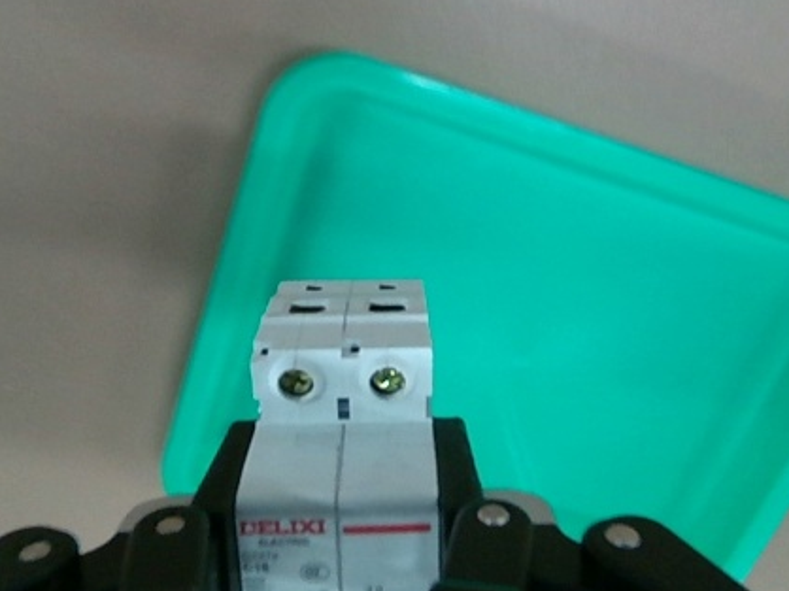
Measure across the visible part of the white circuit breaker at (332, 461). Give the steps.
Actual span ≈ 3.5 cm
Edge pixels: (247, 463), (435, 460)
Span in pixels = √((435 - 247)² + (463 - 460)²) = 188 px
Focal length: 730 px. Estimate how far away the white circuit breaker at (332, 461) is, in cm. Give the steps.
Distance from the camera = focal length · actual span / span in pixels = 730 · 3.5 / 188 = 13.6 cm
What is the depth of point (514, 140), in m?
0.329
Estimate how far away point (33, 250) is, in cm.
36.0
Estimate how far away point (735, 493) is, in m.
0.412
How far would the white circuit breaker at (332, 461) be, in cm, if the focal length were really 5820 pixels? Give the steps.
Distance from the camera = focal length · actual span / span in pixels = 5820 · 3.5 / 188 = 108.4 cm
